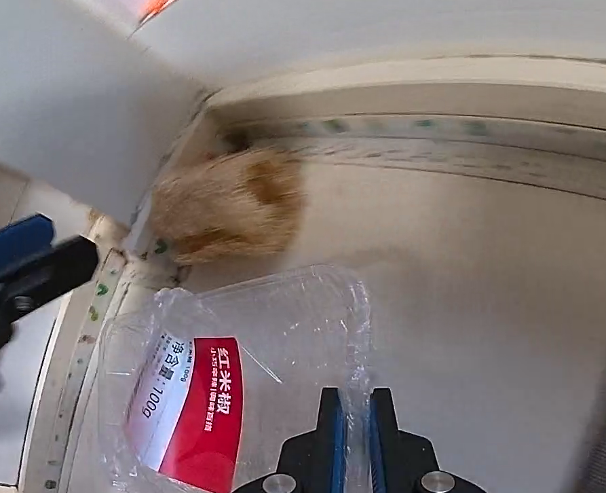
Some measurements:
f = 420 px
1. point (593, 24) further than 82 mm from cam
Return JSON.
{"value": true}
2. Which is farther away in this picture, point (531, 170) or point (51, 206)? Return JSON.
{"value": "point (51, 206)"}
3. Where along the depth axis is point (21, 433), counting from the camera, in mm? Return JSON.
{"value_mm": 319}
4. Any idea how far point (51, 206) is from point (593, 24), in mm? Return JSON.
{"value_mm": 385}
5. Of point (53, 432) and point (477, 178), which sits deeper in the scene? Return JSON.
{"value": "point (53, 432)"}
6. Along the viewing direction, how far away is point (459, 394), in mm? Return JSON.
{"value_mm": 149}
